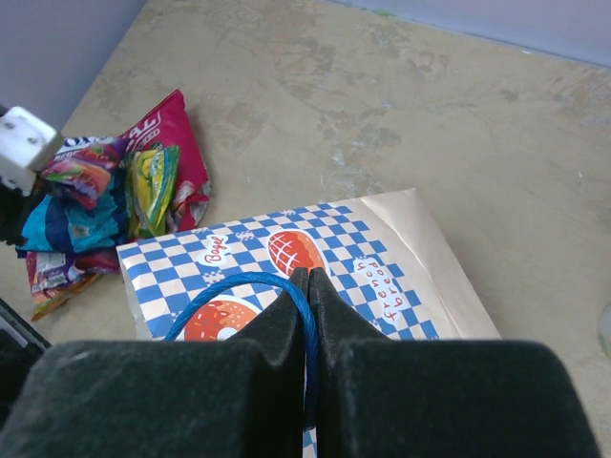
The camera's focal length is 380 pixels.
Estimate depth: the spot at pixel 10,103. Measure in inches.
It's 25.4 inches away.
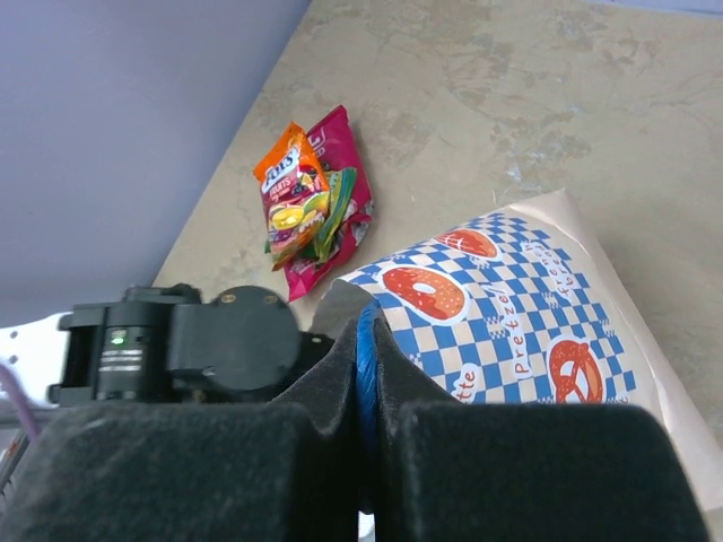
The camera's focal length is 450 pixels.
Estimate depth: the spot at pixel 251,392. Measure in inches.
It's 9.0 inches away.
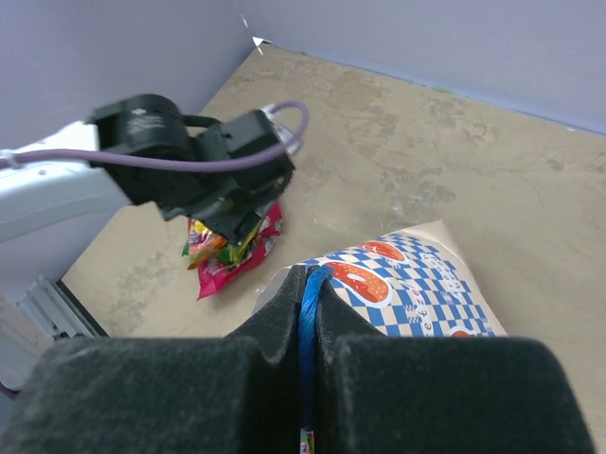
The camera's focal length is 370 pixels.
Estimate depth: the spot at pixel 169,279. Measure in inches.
It's 27.0 inches away.
